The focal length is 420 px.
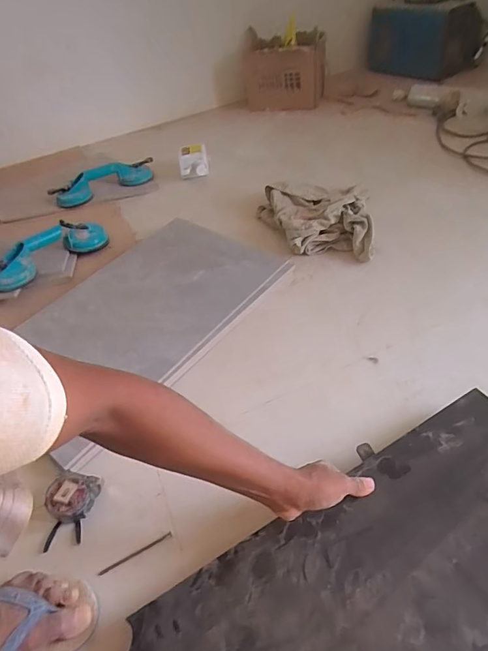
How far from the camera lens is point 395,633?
0.432 meters

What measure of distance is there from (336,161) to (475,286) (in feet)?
2.768

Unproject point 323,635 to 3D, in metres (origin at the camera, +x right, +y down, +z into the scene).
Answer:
(0.085, 0.329, 0.441)

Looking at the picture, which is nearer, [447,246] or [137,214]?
[447,246]

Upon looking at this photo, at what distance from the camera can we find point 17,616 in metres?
0.486

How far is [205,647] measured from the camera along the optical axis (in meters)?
0.449

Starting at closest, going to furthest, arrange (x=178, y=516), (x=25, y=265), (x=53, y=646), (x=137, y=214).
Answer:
(x=53, y=646), (x=178, y=516), (x=25, y=265), (x=137, y=214)

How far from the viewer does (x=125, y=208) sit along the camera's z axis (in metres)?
1.308

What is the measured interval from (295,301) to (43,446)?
25.85 inches

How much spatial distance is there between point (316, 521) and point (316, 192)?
863 mm

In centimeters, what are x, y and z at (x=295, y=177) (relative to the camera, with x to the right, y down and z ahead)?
(18.2, -52.1, 146.0)

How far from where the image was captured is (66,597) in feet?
1.705

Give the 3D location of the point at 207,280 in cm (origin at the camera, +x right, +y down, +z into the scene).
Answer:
(-8.0, -9.9, 92.2)

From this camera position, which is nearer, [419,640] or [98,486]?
[419,640]

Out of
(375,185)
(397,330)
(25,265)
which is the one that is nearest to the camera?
(397,330)

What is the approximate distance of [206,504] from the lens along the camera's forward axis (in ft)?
1.978

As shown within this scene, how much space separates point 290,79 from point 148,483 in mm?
1542

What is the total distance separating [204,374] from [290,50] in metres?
1.364

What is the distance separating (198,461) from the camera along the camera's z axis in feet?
1.401

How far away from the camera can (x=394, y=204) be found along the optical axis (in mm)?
1119

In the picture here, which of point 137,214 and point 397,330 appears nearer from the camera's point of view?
point 397,330

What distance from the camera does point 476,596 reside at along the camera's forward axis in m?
0.446

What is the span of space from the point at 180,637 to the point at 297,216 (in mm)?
839
